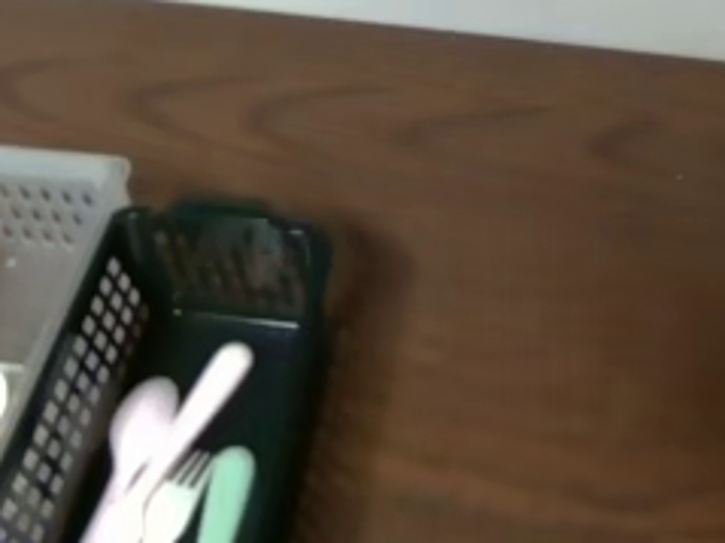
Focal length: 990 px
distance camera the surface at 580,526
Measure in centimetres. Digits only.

50.6

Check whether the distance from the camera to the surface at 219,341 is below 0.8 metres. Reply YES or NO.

YES

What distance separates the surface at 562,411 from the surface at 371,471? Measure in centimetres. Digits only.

10.9

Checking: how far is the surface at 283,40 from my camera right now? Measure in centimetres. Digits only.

73.4

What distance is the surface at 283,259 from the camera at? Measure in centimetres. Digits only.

54.6

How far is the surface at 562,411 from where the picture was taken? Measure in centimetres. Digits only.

54.2

